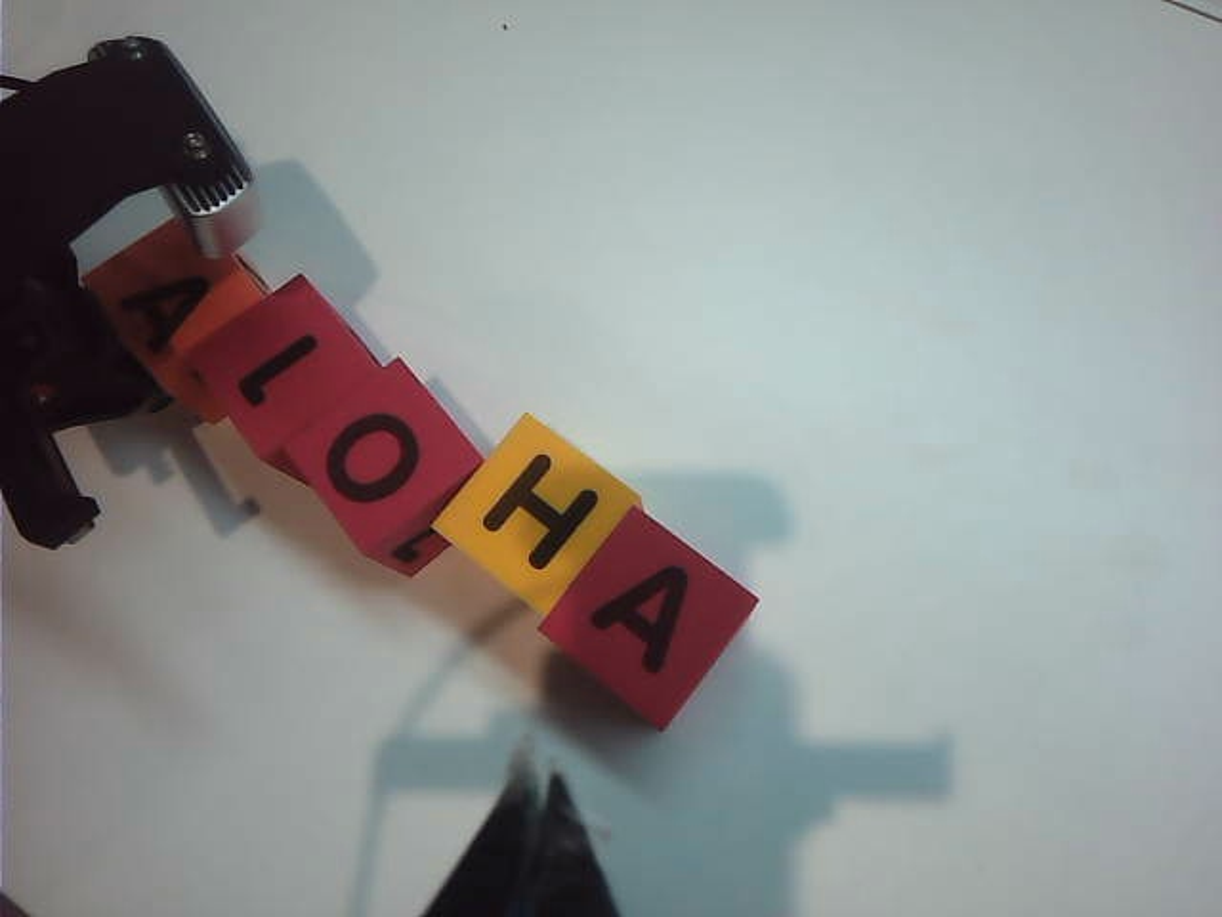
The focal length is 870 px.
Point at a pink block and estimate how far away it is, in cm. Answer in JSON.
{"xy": [384, 457], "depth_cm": 29.3}
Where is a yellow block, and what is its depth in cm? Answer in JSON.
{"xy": [541, 505], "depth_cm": 28.4}
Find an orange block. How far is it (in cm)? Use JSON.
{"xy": [167, 295], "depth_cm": 31.7}
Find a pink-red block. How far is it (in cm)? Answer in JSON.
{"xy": [652, 612], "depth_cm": 27.2}
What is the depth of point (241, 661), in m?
0.328
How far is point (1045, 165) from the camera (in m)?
0.361
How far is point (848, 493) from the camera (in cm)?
32.9
